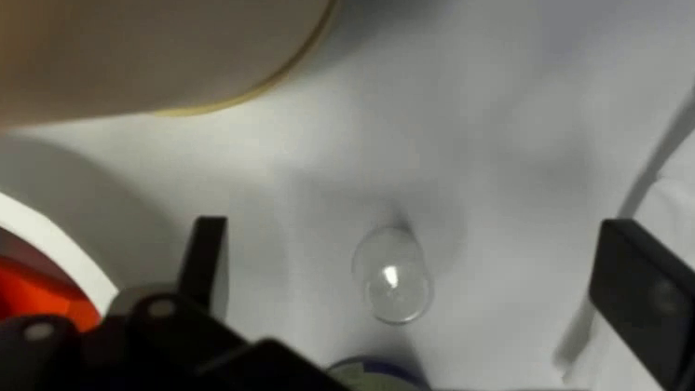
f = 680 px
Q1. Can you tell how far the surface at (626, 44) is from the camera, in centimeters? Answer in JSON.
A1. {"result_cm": 22.9}

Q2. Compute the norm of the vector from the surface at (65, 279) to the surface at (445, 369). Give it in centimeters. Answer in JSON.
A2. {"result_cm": 13.2}

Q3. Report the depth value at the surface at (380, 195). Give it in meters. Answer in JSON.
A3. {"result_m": 0.236}

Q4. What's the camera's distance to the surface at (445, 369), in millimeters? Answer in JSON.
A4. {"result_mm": 247}

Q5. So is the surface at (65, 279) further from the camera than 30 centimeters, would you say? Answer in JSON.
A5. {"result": false}

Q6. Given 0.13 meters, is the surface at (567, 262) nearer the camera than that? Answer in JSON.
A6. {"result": false}

